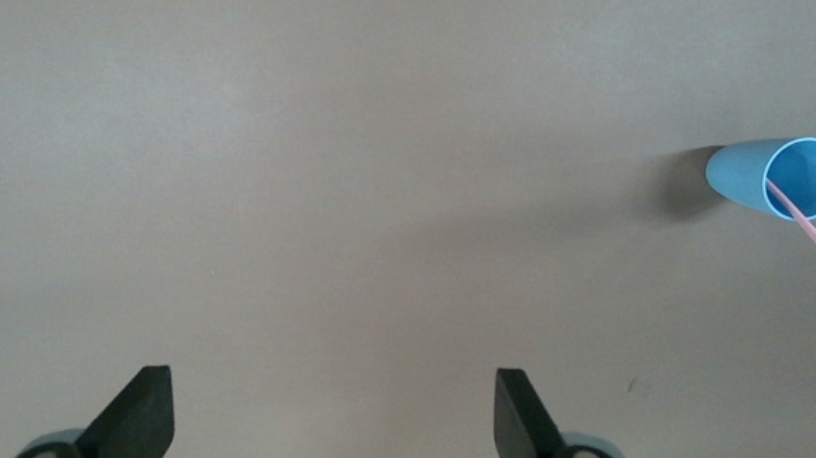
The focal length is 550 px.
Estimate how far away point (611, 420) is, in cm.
63.6
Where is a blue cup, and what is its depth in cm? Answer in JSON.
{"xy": [755, 174], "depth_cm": 50.9}
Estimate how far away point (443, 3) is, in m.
0.57
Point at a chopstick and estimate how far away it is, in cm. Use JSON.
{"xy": [794, 209], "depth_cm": 50.0}
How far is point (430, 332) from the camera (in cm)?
61.7
